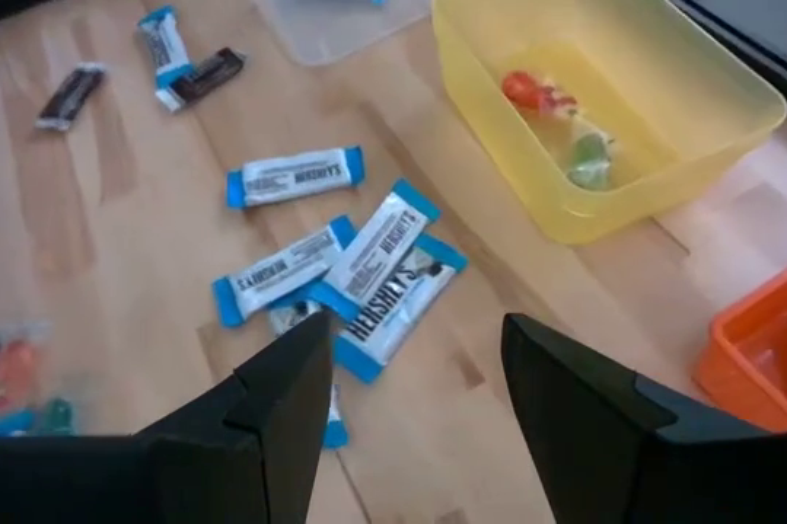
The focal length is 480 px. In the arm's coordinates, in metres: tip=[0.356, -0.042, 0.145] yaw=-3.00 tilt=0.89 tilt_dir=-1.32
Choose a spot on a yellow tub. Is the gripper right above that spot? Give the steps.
Yellow tub: pixel (687, 108)
Where the gripper would land: (445, 446)
Gap right in the image ≈ 0.162 m
Gap up in the image ≈ 0.191 m
Image right, in the arm's axes = (cos(yaw), sin(yaw)) = (cos(-3.00), sin(-3.00)) = (-0.990, -0.141)
Image up, in the arm's axes = (-sin(yaw), cos(yaw)) = (0.141, -0.990)
Move = gap right × image right + gap up × image up = 0.162 × (-0.990, -0.141) + 0.191 × (0.141, -0.990) = (-0.133, -0.212) m
Goal = tip + move = (0.356, -0.042) + (-0.133, -0.212) = (0.223, -0.254) m
Distance to move = √((-0.133)² + (-0.212)²) = 0.250 m
Lined up (within 0.02 m)? 0.250 ≥ 0.02, so no
